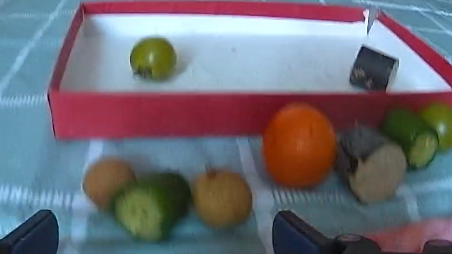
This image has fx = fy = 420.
If someone denied that the green tomato at 154,59 is nearer the camera than the small orange at 297,141, would they be right or wrong?
Answer:
right
If the cut green fruit at 154,201 slid steadily leftward across the picture while the small orange at 297,141 stayed put, would their side-to-side gap shrink at first?
Answer:
no
Gust hitting the small orange at 297,141 on its centre-facing side: would it move right or left in the photo?
Answer:
right
If both were the same real size, which would look bigger in the photo: the green tomato at 154,59 or the cut green fruit at 154,201?
Answer:
the cut green fruit
If a waterline drawn on the image rose steadily from its bottom edge, which of the small orange at 297,141 or the cut green fruit at 154,201 would it reach last?
Answer:
the small orange
